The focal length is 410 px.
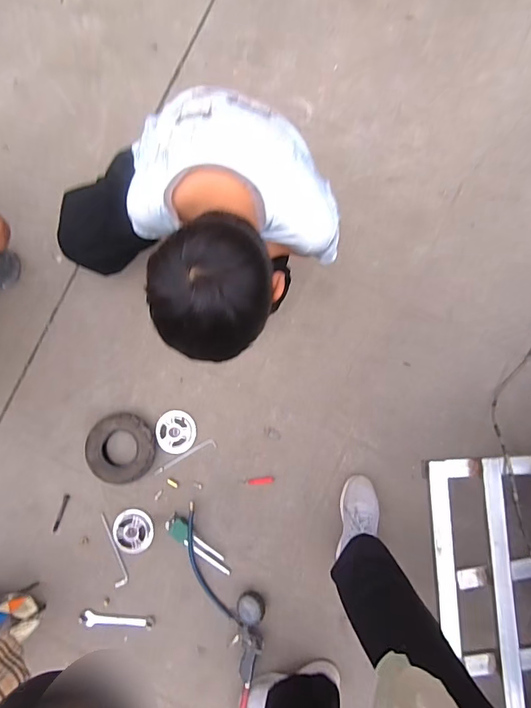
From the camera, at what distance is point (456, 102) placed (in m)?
1.206

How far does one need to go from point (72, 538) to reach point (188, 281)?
38.57 inches

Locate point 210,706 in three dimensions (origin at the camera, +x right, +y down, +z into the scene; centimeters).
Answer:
(-14.1, 90.0, 105.2)

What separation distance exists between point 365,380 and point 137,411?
643mm

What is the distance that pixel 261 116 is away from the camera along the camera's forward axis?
69.4 centimetres

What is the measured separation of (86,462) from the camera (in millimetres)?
1149

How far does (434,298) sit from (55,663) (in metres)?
1.392

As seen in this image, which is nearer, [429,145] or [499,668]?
[499,668]

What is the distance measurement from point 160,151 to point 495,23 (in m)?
1.245

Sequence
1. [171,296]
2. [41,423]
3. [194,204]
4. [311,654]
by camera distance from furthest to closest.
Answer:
[41,423], [311,654], [194,204], [171,296]

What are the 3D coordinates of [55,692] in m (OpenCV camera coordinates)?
(-0.173, 0.279, 0.340)

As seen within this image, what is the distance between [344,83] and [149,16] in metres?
0.667

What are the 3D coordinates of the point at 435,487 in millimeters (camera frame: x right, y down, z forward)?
(373, 292, 904)

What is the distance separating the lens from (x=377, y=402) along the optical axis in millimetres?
1124

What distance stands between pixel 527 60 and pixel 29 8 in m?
1.561

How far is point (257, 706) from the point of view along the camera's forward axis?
1016 mm

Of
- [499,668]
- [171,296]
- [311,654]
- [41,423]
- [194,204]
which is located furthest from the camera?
[41,423]

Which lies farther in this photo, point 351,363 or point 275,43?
point 275,43

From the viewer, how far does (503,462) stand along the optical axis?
3.013 feet

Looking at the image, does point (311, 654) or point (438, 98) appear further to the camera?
point (438, 98)

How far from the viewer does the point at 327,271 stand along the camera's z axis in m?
1.154

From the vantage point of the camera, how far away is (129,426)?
1.115 metres

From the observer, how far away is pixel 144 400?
1.171 metres
